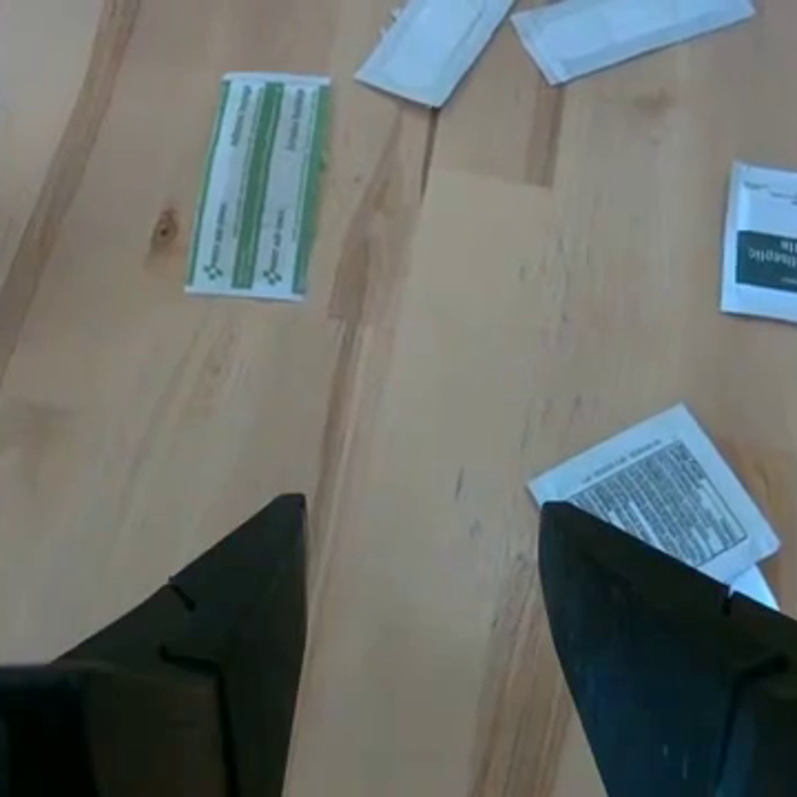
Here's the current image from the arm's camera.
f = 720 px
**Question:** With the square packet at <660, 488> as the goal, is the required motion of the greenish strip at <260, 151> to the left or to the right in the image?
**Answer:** right

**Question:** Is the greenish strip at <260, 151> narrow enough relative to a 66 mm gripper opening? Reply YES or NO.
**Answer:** YES

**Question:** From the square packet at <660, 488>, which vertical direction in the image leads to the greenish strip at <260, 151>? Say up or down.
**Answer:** up

